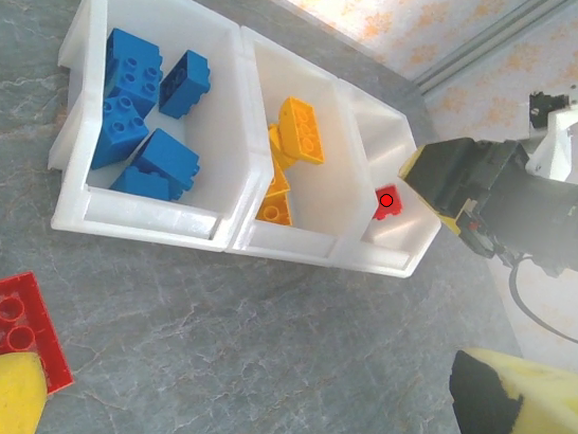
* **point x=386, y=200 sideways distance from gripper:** 147 millimetres to the right
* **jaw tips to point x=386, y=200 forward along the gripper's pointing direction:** 331 millimetres
